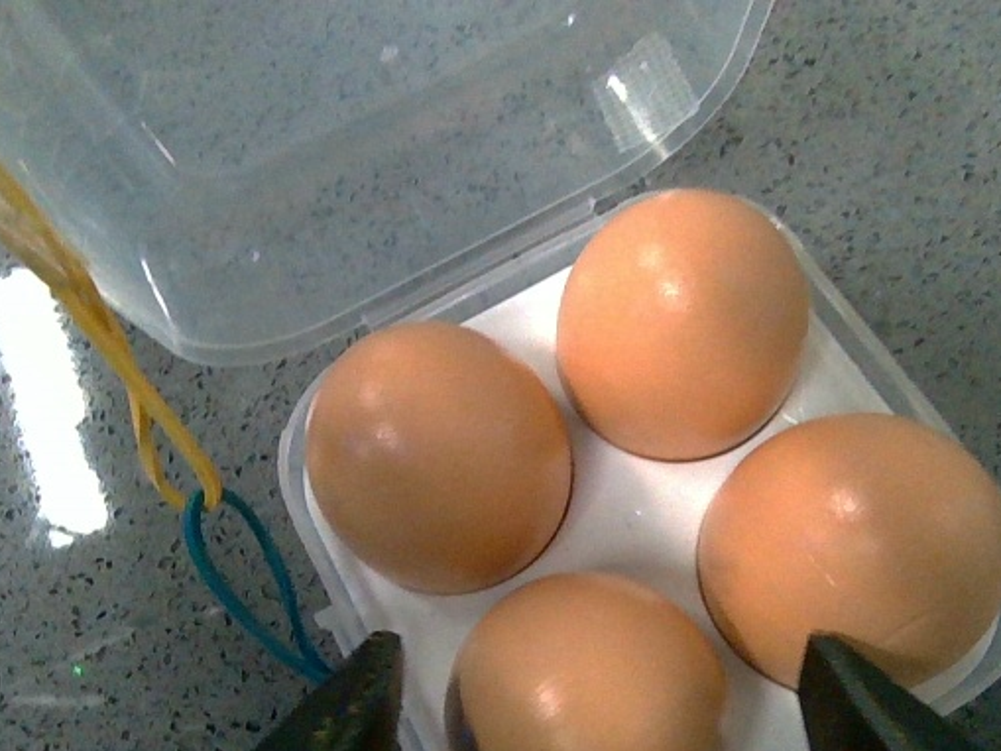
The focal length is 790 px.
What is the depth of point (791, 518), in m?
0.105
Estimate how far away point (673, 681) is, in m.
0.102
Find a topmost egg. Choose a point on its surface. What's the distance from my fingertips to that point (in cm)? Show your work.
Where the fingertips would meet: at (588, 658), depth: about 10.0 cm
Topmost egg: at (685, 305), depth: about 11.6 cm
Forward = object depth - fingertip depth = 11.6 - 10.0 = 1.6 cm
Right of the fingertips: about 1.6 cm
Down from the fingertips: about -4.9 cm
Total distance = sqrt(forward^2 + right^2 + down^2) = sqrt(1.6^2 + 1.6^2 + (-4.9)^2) = 5.4 cm
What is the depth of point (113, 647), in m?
0.167
